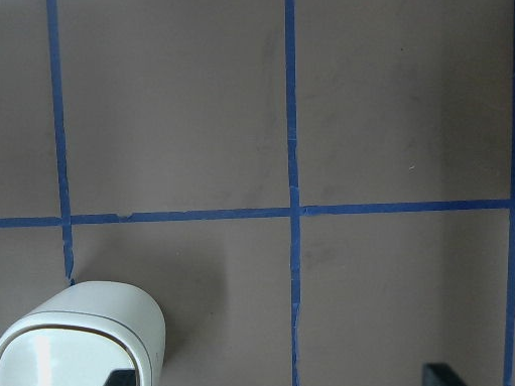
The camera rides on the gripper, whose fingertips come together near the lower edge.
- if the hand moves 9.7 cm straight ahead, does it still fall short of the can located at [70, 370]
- yes
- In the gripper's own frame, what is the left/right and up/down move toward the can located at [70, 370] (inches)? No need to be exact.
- It's 6 in left and 4 in down in the gripper's frame.
